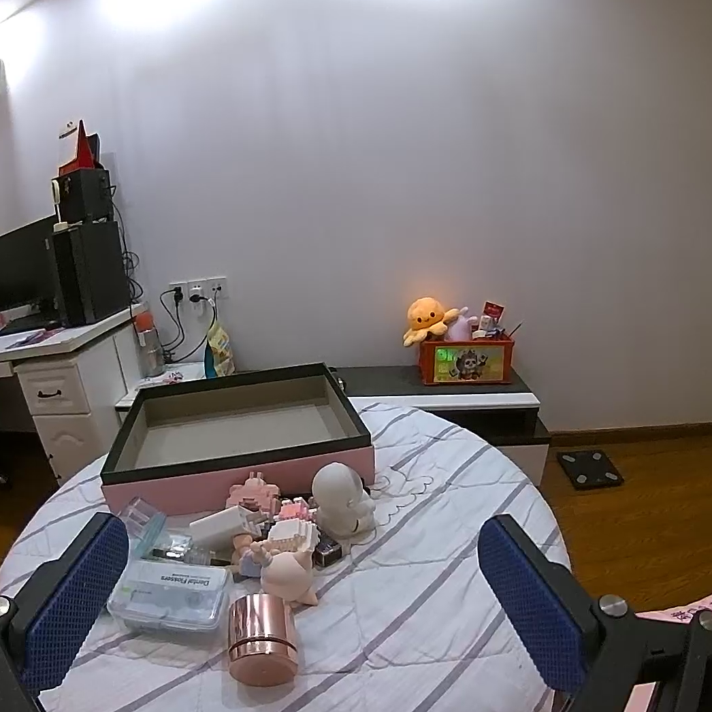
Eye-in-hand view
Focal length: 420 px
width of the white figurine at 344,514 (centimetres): 4
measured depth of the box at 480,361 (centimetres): 135
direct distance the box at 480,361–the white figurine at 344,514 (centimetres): 118
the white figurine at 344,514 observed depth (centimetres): 35
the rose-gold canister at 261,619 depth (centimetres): 25
